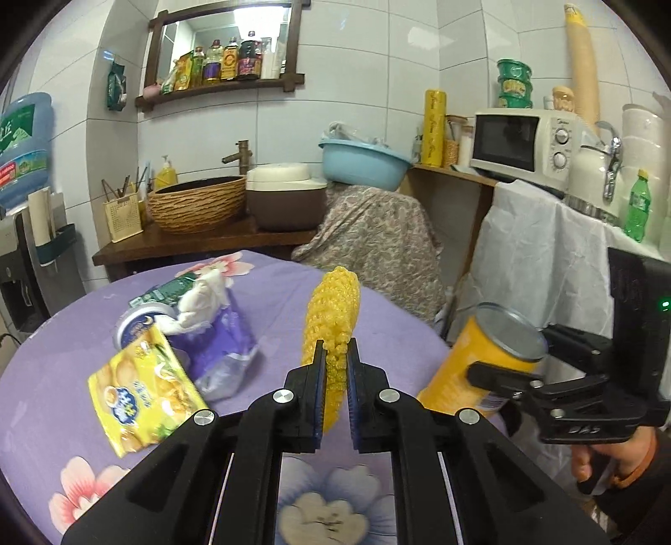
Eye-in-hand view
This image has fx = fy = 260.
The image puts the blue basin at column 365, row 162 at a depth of 74.9 centimetres.
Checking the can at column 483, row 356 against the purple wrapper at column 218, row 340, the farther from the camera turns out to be the purple wrapper.
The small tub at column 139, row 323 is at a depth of 20.9 centimetres.
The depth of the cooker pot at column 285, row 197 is 64.8 centimetres.
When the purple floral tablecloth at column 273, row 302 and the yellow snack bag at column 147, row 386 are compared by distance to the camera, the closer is the yellow snack bag.
